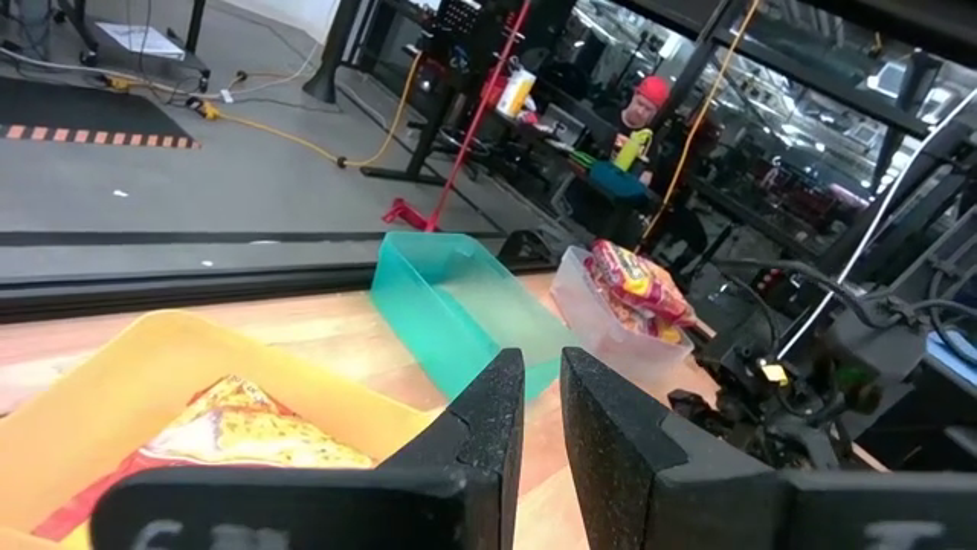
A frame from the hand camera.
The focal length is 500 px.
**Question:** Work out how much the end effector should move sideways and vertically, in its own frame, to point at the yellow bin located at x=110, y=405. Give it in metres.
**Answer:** Go 0.187 m left and 0.076 m down.

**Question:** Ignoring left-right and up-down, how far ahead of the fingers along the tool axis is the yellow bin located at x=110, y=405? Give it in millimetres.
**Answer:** Roughly 95 mm ahead of the tips.

